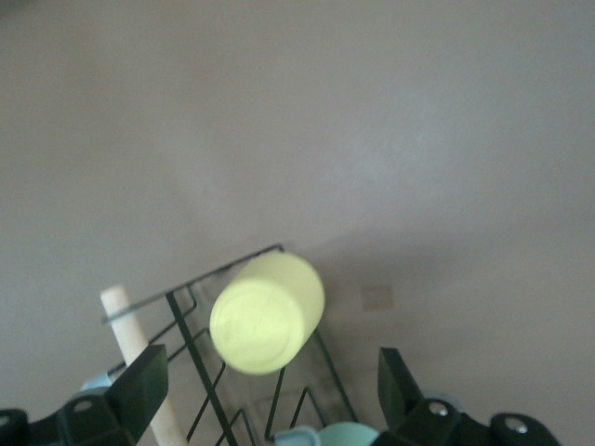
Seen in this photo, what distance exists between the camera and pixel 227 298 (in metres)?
0.21

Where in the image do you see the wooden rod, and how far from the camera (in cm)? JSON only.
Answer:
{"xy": [130, 333], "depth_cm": 19.0}

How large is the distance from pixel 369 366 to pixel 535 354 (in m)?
0.15

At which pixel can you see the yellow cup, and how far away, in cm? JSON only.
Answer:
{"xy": [267, 312], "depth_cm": 20.3}

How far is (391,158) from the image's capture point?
0.34m

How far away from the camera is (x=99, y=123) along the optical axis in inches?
15.06

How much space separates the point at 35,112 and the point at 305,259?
33.8 centimetres

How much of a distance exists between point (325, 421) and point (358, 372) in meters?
0.06

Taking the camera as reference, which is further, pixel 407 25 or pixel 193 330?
pixel 193 330

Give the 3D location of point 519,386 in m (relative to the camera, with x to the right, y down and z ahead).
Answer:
(0.204, 0.151, 0.331)

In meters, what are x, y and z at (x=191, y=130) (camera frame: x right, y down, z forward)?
(-0.112, -0.097, 0.369)

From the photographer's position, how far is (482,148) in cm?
33.0

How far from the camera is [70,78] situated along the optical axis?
1.265ft

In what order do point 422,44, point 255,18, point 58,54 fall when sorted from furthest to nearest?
1. point 58,54
2. point 255,18
3. point 422,44

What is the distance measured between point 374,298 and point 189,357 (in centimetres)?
20.2

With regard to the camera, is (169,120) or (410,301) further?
(169,120)

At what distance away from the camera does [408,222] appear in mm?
342

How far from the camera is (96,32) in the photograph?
14.94 inches

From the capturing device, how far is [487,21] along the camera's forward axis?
0.33 meters
